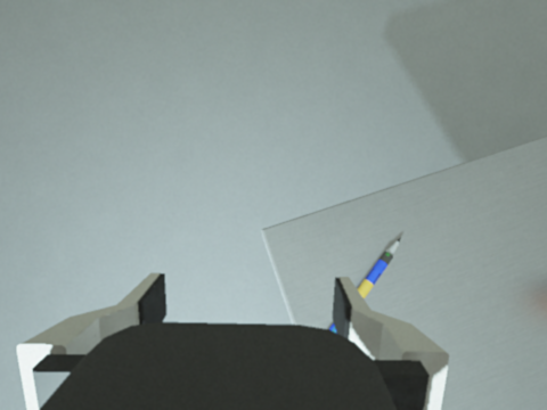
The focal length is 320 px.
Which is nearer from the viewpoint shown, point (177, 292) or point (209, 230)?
point (177, 292)

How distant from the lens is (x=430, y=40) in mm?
1636

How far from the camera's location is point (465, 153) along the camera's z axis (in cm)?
139.6

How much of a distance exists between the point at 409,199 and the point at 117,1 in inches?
80.32

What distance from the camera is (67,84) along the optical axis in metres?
1.535

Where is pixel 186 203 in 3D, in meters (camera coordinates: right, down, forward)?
(-0.359, -0.007, 1.315)

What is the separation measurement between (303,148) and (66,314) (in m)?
1.120

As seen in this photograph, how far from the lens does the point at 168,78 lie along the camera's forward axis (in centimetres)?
154.9

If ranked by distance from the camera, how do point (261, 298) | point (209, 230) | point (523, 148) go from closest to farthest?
point (523, 148) → point (261, 298) → point (209, 230)

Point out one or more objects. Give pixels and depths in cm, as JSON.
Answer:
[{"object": "pen", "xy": [375, 273], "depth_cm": 28.8}]

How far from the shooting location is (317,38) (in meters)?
1.642

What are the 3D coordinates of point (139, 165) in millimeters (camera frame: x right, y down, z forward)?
(-576, -169, 1378)

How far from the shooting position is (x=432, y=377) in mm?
81

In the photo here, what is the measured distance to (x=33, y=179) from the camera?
1357mm

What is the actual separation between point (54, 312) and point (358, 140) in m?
1.380

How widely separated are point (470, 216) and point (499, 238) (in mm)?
33

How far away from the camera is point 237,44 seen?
1.625 meters
